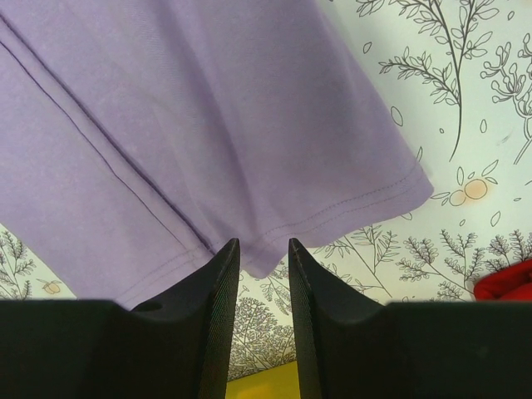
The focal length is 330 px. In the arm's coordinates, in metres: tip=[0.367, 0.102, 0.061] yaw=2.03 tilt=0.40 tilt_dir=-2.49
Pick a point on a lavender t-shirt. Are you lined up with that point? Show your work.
Lavender t-shirt: pixel (172, 128)
Where the gripper would land: (270, 201)
Error right in the picture ≈ -0.050 m
Error up in the picture ≈ 0.043 m
Picture right, in the arm's axes = (cos(yaw), sin(yaw)) = (cos(2.03), sin(2.03)) = (-0.443, 0.896)
Picture up, in the arm's axes = (-sin(yaw), cos(yaw)) = (-0.896, -0.443)
Move = error right × picture right + error up × picture up = -0.050 × (-0.443, 0.896) + 0.043 × (-0.896, -0.443) = (-0.016, -0.064) m
Goal = tip + move = (0.367, 0.102) + (-0.016, -0.064) = (0.351, 0.038) m
Length of the move = √((-0.016)² + (-0.064)²) = 0.066 m
Lined up (within 0.02 m)? 0.066 ≥ 0.02, so no
